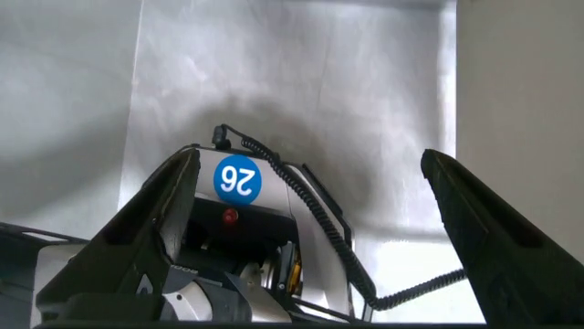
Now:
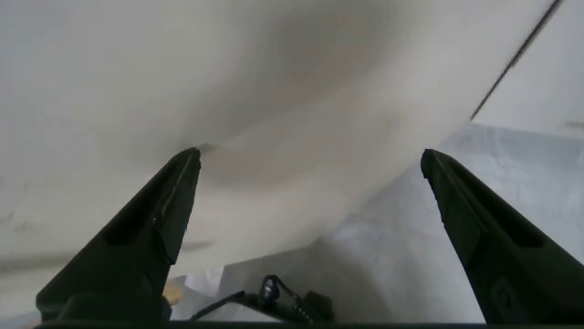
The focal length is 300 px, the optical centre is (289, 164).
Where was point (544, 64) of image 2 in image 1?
out of view
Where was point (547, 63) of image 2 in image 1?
out of view
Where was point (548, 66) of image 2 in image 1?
out of view
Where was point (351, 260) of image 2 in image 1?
[352, 153]
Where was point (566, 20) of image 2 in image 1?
out of view
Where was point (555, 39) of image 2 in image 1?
out of view
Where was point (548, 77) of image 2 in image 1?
out of view
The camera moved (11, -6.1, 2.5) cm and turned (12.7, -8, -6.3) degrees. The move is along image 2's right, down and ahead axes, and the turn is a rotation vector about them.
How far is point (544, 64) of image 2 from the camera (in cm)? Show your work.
Match in image 1: out of view, so can't triangulate
Depth by eye ≈ 34.7 cm
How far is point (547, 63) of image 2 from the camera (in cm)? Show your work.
Match in image 1: out of view, so can't triangulate
Depth by eye ≈ 34.4 cm
